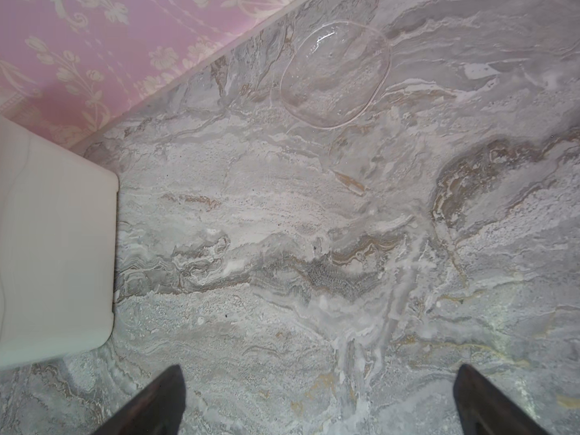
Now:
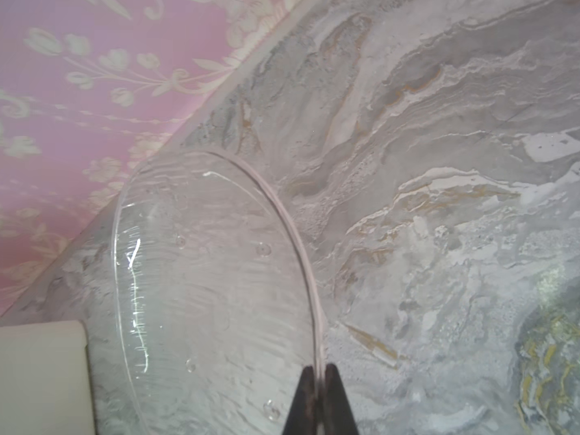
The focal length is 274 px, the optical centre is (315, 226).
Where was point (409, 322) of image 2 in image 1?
[376, 168]
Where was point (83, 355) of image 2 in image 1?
[115, 196]
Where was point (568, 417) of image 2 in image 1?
[457, 217]
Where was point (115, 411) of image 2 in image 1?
[135, 239]
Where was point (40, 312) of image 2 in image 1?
hidden
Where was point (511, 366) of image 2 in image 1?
[432, 191]
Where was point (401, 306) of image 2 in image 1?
[372, 159]
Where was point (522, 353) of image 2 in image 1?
[439, 184]
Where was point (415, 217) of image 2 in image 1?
[393, 107]
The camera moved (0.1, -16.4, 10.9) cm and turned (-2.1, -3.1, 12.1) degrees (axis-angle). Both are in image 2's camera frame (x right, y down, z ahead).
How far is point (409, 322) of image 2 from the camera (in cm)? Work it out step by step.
Match in image 1: (376, 168)
Lens distortion: small, but non-square pixels can throw off triangulation
Estimated depth ~ 21.7 cm
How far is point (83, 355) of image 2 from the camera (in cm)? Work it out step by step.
Match in image 1: (115, 196)
Lens distortion: small, but non-square pixels can throw off triangulation
Estimated depth ~ 38.6 cm
